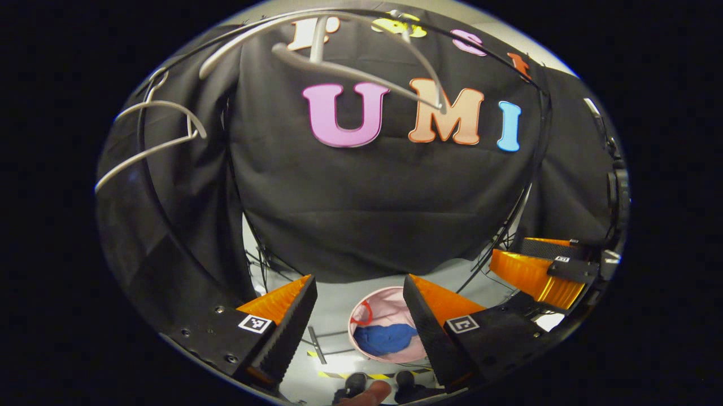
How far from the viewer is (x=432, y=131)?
574 mm

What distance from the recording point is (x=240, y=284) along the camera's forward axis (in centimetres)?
63.7

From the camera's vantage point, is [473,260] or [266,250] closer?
[266,250]

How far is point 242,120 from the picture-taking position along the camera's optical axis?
0.503 meters

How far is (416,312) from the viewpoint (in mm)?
97

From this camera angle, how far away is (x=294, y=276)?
1088 mm

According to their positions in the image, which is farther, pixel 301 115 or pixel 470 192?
pixel 470 192

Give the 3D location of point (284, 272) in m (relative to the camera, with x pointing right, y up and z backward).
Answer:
(-0.519, -0.519, -1.083)

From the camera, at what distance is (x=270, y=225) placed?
0.778 meters

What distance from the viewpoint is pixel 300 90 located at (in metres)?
0.484

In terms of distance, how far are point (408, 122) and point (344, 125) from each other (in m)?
0.226

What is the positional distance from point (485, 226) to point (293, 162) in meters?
1.028

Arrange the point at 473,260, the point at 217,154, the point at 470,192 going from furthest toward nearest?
the point at 473,260 > the point at 470,192 > the point at 217,154

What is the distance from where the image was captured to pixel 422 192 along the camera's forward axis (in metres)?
0.709

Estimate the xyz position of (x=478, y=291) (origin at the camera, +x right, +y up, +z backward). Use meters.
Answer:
(0.812, -0.676, -0.921)

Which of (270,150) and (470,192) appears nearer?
(270,150)

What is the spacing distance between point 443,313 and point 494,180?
2.766 ft

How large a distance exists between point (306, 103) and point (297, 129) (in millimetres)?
112

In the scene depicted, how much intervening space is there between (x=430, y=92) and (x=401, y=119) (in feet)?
0.519

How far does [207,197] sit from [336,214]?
529 millimetres

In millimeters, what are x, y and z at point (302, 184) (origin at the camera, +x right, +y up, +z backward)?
(-226, 94, -670)

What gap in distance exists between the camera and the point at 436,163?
2.144ft

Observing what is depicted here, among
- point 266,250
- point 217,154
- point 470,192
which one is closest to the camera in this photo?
point 217,154
